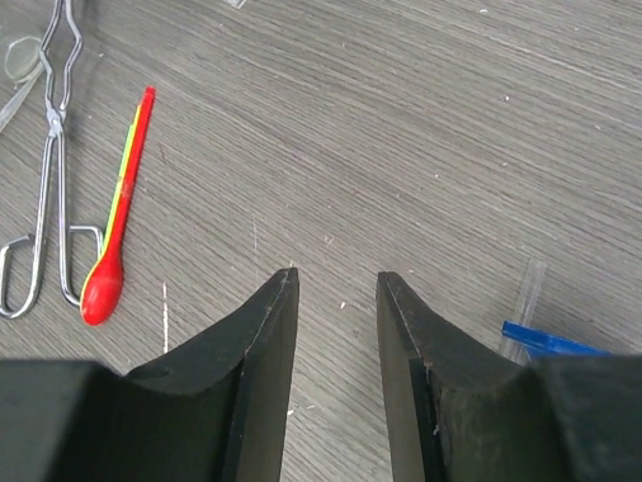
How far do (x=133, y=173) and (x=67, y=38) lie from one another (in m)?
0.128

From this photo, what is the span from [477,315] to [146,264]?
0.179 m

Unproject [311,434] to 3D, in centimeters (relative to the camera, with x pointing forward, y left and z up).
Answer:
(23.3, 0.4, -8.9)

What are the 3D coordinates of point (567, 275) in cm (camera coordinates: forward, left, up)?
(21.5, -10.9, -1.5)

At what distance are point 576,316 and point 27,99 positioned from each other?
36.2 centimetres

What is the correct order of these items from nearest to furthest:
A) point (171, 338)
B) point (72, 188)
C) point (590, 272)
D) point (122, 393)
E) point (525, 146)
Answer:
1. point (122, 393)
2. point (590, 272)
3. point (525, 146)
4. point (171, 338)
5. point (72, 188)

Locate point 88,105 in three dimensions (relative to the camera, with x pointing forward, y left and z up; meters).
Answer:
(0.325, 0.151, 0.088)

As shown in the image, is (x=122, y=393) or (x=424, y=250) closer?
(x=122, y=393)

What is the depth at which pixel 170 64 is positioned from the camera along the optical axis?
0.313 metres

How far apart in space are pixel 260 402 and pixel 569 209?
189 millimetres

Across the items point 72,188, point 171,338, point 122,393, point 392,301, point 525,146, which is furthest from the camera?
point 72,188

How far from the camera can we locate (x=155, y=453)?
0.158ft

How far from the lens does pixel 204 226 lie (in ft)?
0.909

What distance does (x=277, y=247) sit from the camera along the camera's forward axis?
0.856ft

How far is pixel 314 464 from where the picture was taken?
0.230 m

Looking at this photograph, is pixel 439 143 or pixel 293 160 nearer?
pixel 439 143

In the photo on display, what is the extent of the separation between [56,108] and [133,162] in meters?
0.083

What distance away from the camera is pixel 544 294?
21.6 cm

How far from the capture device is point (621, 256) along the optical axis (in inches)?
8.28

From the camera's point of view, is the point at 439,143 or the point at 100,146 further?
the point at 100,146

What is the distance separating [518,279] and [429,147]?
78 millimetres

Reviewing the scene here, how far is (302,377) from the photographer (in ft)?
0.790

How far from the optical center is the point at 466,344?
0.088 meters
